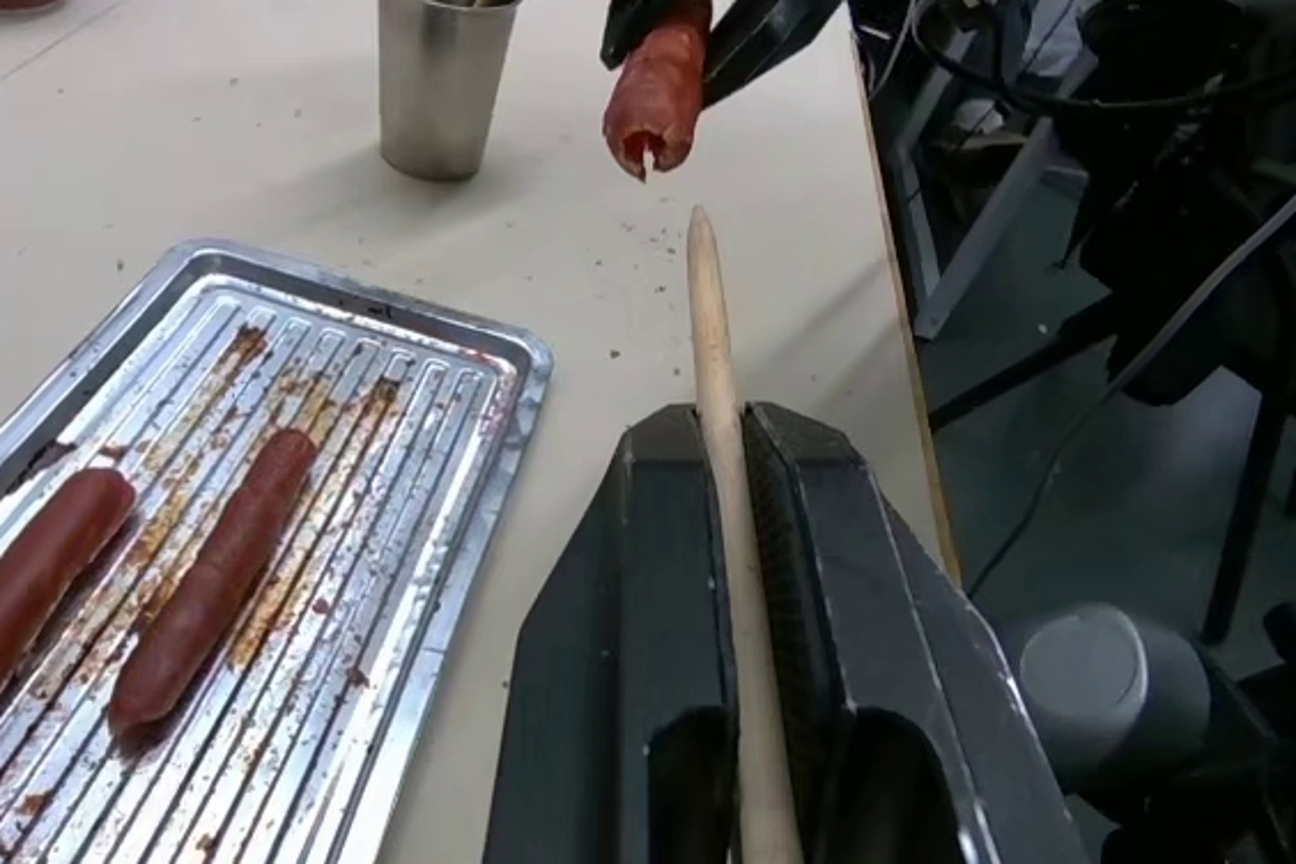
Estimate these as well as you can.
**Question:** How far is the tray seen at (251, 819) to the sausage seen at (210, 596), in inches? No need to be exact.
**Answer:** 2

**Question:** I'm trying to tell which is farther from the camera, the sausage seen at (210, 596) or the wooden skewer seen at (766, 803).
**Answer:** sausage

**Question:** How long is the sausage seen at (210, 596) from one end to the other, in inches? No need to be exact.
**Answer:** 4

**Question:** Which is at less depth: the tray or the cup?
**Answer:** tray

